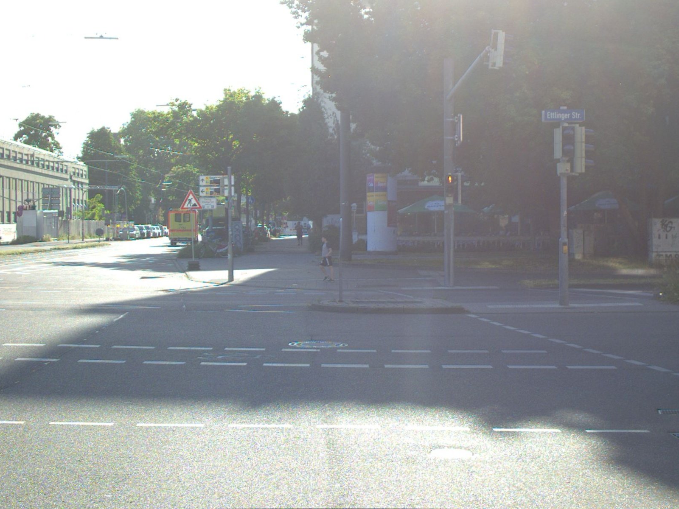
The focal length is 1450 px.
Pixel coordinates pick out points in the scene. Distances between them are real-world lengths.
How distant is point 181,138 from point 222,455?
69.0 metres

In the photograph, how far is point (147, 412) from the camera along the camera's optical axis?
1229cm

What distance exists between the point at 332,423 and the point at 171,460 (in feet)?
7.28

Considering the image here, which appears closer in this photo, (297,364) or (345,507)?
(345,507)

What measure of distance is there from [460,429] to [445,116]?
3792 cm

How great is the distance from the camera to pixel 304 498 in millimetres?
8511

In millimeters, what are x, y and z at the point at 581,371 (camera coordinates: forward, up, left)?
(16150, -1288, -2682)

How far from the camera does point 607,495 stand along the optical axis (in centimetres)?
880

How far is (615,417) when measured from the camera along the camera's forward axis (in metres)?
12.4

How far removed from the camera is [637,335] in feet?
67.4

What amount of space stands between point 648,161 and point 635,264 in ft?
14.9

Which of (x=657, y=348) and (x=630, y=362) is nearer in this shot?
(x=630, y=362)

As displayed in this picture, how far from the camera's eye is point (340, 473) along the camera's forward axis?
939 cm

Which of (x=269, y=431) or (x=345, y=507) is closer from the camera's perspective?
(x=345, y=507)

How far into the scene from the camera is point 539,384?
14931 millimetres

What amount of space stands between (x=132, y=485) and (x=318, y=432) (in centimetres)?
271

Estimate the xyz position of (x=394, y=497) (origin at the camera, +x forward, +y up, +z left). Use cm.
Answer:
(856, -142, -32)

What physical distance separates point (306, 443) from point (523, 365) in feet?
21.6

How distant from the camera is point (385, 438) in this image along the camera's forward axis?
10.9m

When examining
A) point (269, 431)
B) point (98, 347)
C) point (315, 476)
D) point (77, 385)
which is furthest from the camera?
point (98, 347)

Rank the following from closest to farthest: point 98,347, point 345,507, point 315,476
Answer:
1. point 345,507
2. point 315,476
3. point 98,347

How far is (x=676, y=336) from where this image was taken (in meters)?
20.3

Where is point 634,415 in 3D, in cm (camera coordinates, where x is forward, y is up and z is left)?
(1266, -139, -256)
